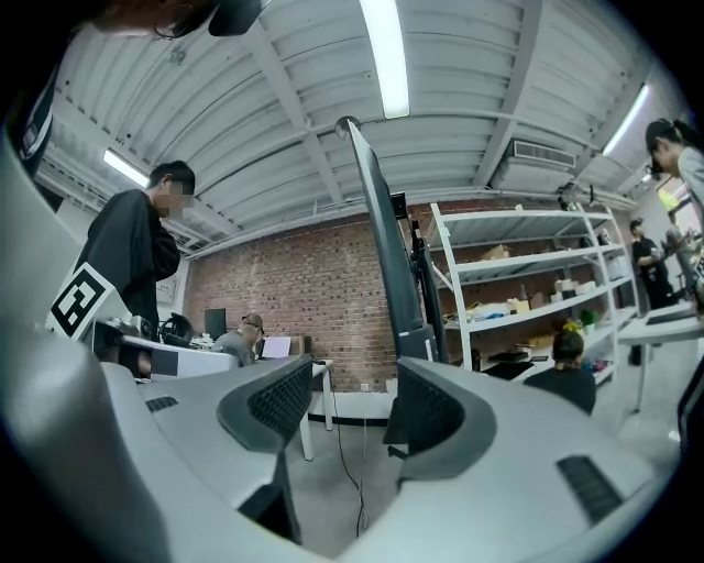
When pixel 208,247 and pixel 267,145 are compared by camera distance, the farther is pixel 208,247.
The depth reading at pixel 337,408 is 5ft.
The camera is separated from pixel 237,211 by 7ft.
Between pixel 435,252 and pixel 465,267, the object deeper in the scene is pixel 435,252.
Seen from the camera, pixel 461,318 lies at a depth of 3ft.
